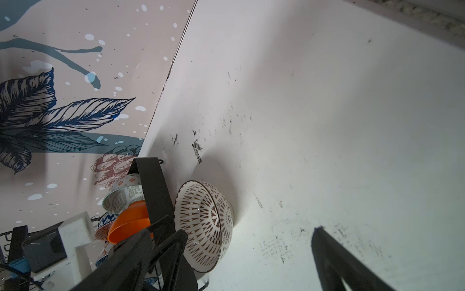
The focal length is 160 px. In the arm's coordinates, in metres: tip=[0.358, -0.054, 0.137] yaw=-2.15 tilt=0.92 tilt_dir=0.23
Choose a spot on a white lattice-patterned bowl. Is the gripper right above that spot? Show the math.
White lattice-patterned bowl: pixel (204, 212)
Where the gripper would land: (306, 200)
Offset right in the image ~ -0.165 m
Offset up in the image ~ -0.038 m
Image right, in the arm's axes = (cos(yaw), sin(yaw)) = (cos(-2.15), sin(-2.15)) = (-0.547, -0.837)
Image up, in the arm's axes = (-sin(yaw), cos(yaw)) = (0.837, -0.547)
Move = offset right * image right + offset up * image up = -0.165 * (-0.547, -0.837) + (-0.038) * (0.837, -0.547) = (0.058, 0.159) m
Goal = tip + move = (0.358, -0.054) + (0.058, 0.159) = (0.416, 0.105) m
Distance to move = sqrt(0.058**2 + 0.159**2) = 0.169 m
Lined up (within 0.02 m)? 0.169 >= 0.02, so no
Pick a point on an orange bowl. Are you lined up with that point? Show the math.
Orange bowl: pixel (133, 220)
Where the gripper would land: (306, 200)
Offset right in the image ~ -0.300 m
Offset up in the image ~ -0.064 m
Image right, in the arm's axes = (cos(yaw), sin(yaw)) = (cos(-2.15), sin(-2.15)) = (-0.547, -0.837)
Image up, in the arm's axes = (-sin(yaw), cos(yaw)) = (0.837, -0.547)
Move = offset right * image right + offset up * image up = -0.300 * (-0.547, -0.837) + (-0.064) * (0.837, -0.547) = (0.111, 0.286) m
Goal = tip + move = (0.358, -0.054) + (0.111, 0.286) = (0.469, 0.232) m
Distance to move = sqrt(0.111**2 + 0.286**2) = 0.307 m
Lined up (within 0.02 m)? 0.307 >= 0.02, so no
